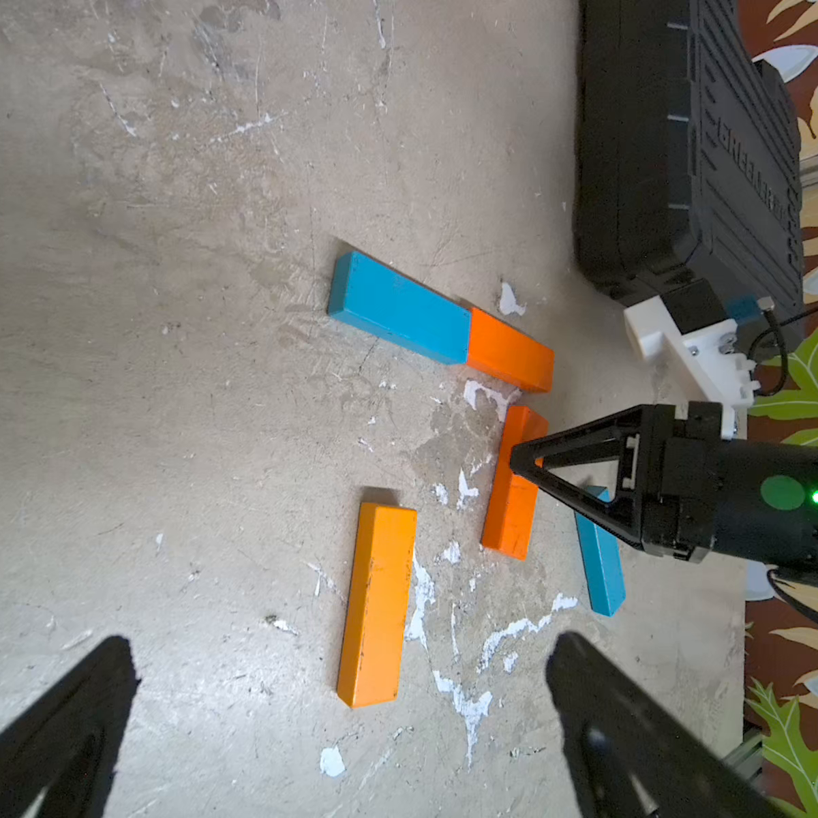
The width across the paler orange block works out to 1.2 inches.
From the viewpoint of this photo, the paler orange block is 8.8 inches away.
